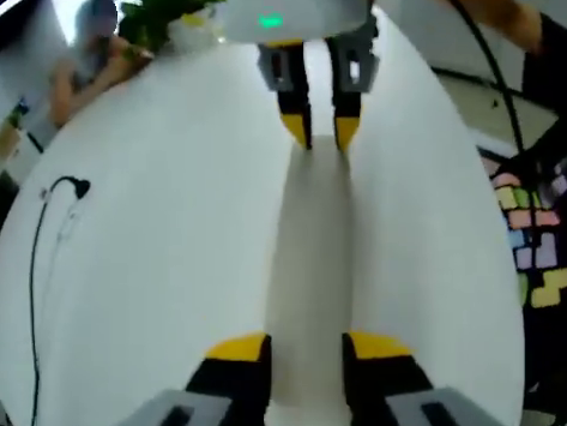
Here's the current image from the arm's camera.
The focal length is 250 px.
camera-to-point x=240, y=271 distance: 8.2 inches
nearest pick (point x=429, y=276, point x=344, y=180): Point x=429, y=276
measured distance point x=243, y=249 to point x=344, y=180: 4.3 inches
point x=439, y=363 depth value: 5.3 inches
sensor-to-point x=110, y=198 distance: 12.0 inches
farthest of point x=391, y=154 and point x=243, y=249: Point x=391, y=154
